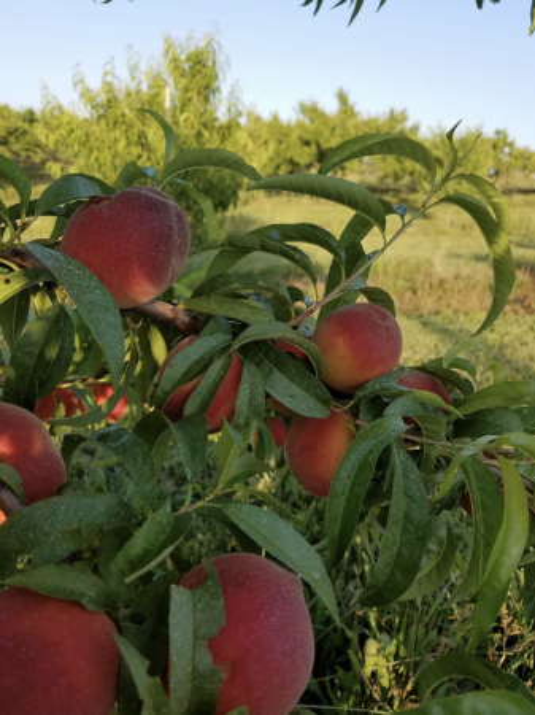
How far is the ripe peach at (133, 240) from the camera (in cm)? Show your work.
Edges: (86, 201), (171, 286)
True span ≈ 8.0 cm
Span in the image = √((171 − 86)² + (286 − 201)²) = 120 px
Focal length ≈ 650 px
Distance = focal length × true span ÷ span in the image = 650 × 8.0 ÷ 120 = 43.3 cm
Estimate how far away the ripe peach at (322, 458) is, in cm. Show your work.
Edges: (342, 411), (305, 490)
True span ≈ 6.8 cm
Span in the image = √((342 − 305)² + (490 − 411)²) = 87 px
Distance = focal length × true span ÷ span in the image = 650 × 6.8 ÷ 87 = 50.8 cm
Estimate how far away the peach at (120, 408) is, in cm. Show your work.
Edges: (97, 383), (118, 421)
True span ≈ 5.9 cm
Span in the image = √((118 − 97)² + (421 − 383)²) = 43 px
Distance = focal length × true span ÷ span in the image = 650 × 5.9 ÷ 43 = 89.2 cm
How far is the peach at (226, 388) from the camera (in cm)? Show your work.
Edges: (190, 336), (214, 432)
True span ≈ 7.4 cm
Span in the image = √((214 − 190)² + (432 − 336)²) = 99 px
Distance = focal length × true span ÷ span in the image = 650 × 7.4 ÷ 99 = 48.6 cm
